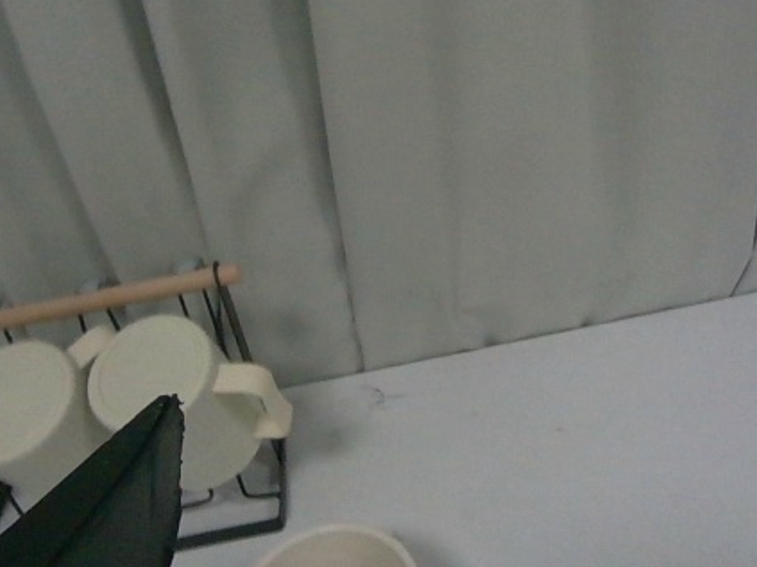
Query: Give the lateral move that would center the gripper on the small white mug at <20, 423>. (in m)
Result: left: 0.212
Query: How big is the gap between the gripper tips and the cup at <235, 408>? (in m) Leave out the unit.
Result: 0.359
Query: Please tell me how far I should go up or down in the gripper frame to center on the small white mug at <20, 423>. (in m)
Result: down: 0.216
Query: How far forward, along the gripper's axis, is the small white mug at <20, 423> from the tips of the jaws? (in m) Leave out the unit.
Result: 0.213
